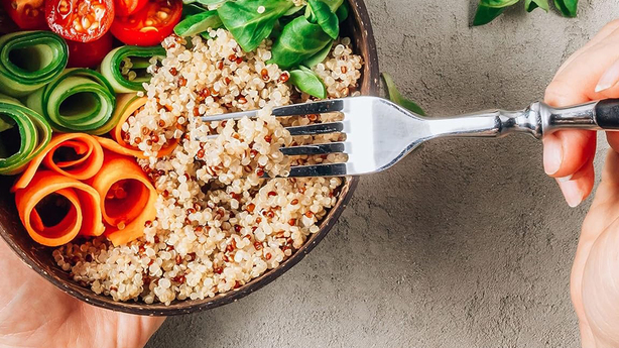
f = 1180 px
Quick check: how far is the metal fork at x=407, y=129 from the rolled orange carrot ribbon at x=67, y=160? Answer in inches. Round it. Reply in plain English. That's roughly 5 in.
Verify: width of the carrot ribbon at x=58, y=209 > 0.7 in? (Y/N) Y.
